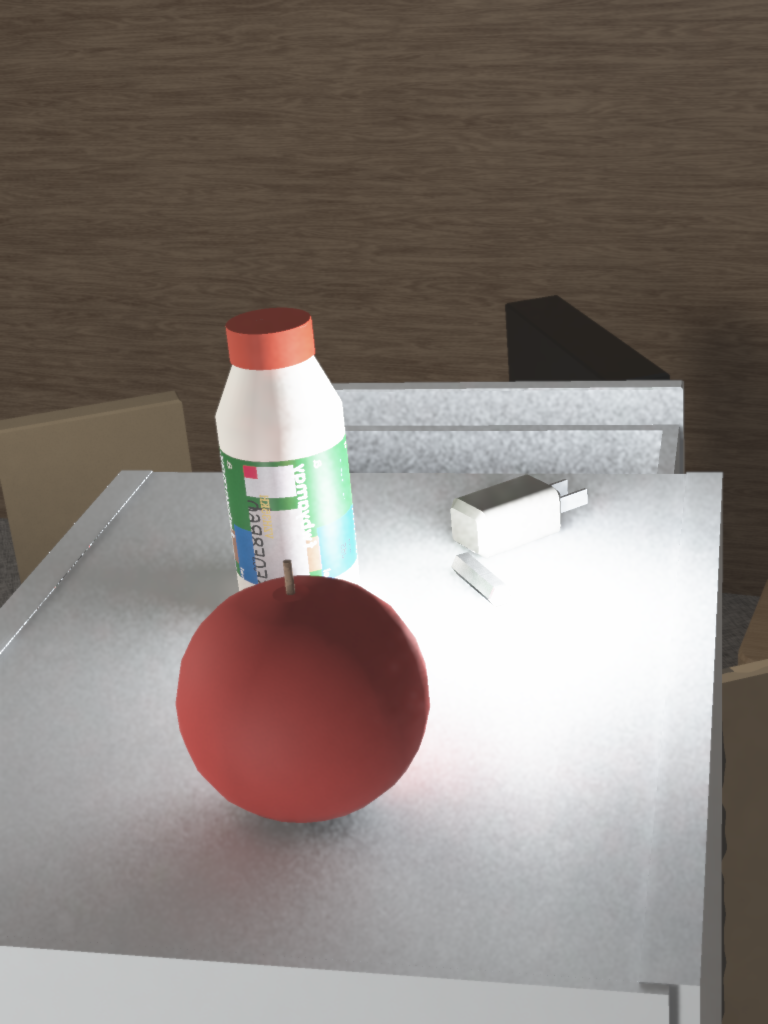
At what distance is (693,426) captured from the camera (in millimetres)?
3651

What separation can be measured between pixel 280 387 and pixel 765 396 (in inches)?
123.31

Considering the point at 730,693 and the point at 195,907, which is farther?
the point at 730,693

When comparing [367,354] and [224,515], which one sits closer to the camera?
[224,515]

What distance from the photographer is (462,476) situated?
2.296 ft

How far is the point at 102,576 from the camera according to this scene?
0.639 metres

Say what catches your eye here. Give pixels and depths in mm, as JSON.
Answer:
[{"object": "bottle", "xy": [284, 453], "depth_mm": 561}]

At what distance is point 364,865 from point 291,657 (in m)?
0.064

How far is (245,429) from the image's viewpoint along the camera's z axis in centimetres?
56.0

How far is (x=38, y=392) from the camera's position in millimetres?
4329

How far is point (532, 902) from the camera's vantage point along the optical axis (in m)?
0.432

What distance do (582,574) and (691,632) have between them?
0.060 meters

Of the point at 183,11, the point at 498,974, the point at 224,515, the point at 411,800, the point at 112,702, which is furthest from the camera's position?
the point at 183,11

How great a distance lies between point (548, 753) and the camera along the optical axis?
497 mm

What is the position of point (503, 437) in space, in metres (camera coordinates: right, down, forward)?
(0.063, -0.039, 0.846)

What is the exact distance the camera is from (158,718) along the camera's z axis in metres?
0.536

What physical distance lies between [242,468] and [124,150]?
350.9 centimetres

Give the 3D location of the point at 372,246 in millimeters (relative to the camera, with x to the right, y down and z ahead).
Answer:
(-27, -621, 3771)
